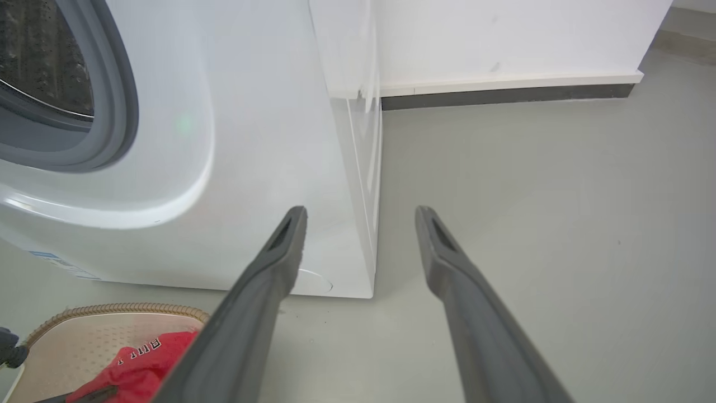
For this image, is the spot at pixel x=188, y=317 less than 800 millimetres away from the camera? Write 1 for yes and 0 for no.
1
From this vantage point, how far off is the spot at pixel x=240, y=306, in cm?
6.8 centimetres.
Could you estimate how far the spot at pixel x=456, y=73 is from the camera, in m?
0.748 metres.
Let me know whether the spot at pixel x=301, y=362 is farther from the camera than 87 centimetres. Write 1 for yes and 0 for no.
0
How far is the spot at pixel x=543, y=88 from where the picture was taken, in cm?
74.0 centimetres.
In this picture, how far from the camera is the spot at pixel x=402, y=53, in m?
0.727 metres.
